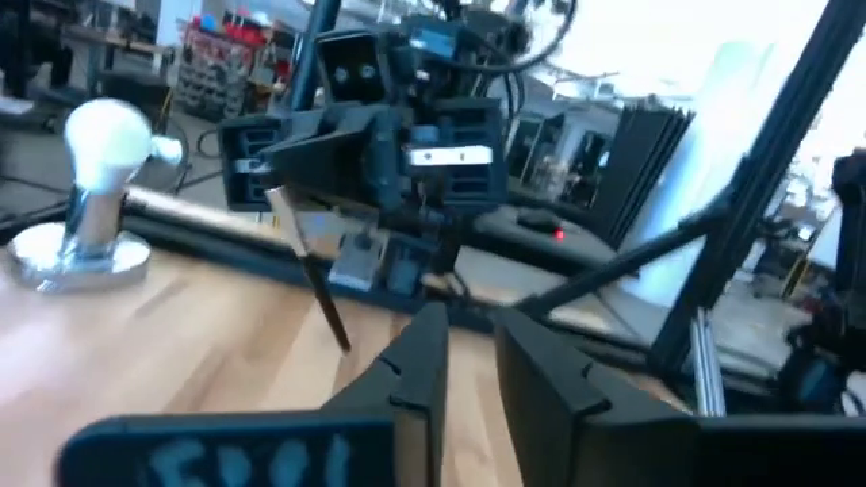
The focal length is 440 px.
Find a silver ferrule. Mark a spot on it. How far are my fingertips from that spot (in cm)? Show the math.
Where the fingertips would meet: pixel (477, 324), depth: about 11.0 cm
Silver ferrule: pixel (95, 209), depth: about 36.7 cm
Forward = object depth - fingertip depth = 36.7 - 11.0 = 25.7 cm
Right of the fingertips: about -30.0 cm
Down from the fingertips: about -5.2 cm
Total distance = sqrt(forward^2 + right^2 + down^2) = sqrt(25.7^2 + (-30.0)^2 + (-5.2)^2) = 39.8 cm
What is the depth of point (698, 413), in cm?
49.2
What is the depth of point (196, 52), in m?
4.162
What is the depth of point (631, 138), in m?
3.551
